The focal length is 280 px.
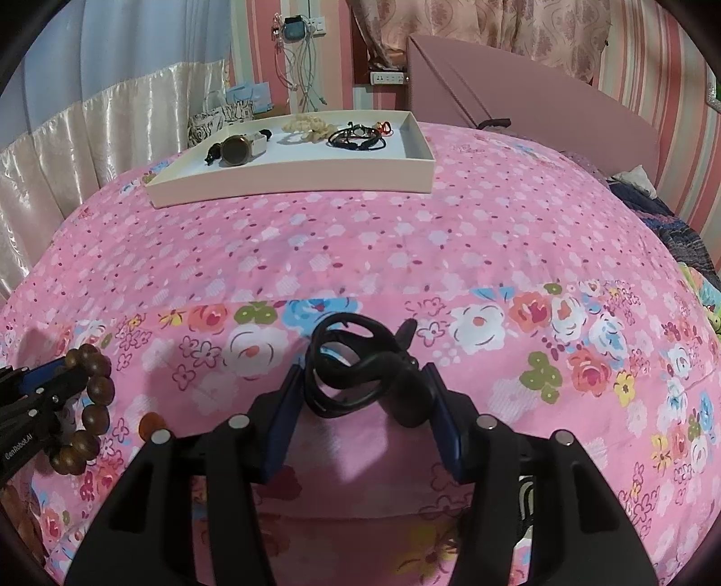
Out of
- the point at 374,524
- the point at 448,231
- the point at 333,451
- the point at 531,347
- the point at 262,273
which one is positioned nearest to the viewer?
the point at 374,524

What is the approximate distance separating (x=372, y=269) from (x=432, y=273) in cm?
3.9

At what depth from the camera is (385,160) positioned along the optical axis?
22.5 cm

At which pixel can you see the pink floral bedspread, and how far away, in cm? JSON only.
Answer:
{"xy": [361, 253], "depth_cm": 18.9}

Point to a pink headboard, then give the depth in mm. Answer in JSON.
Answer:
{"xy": [518, 104], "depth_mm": 894}

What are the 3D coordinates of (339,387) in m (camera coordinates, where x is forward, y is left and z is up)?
(0.098, 0.008, -0.033)

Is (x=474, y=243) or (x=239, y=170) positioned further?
(x=239, y=170)

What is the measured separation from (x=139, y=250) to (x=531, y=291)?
0.340m

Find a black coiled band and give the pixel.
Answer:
(347, 361)

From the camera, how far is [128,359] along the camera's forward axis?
0.130 m

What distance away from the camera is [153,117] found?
0.480 metres

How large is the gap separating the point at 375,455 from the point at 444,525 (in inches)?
1.73

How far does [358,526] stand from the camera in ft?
0.266

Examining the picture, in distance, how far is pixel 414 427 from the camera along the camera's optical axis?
0.110 meters

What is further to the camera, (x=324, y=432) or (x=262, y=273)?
(x=262, y=273)

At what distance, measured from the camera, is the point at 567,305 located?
15.0 centimetres

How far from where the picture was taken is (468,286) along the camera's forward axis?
0.544ft

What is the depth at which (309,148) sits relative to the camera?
13.42 inches

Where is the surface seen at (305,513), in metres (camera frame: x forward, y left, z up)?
(0.083, 0.022, -0.086)

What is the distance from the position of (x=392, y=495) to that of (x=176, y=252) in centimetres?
23.7
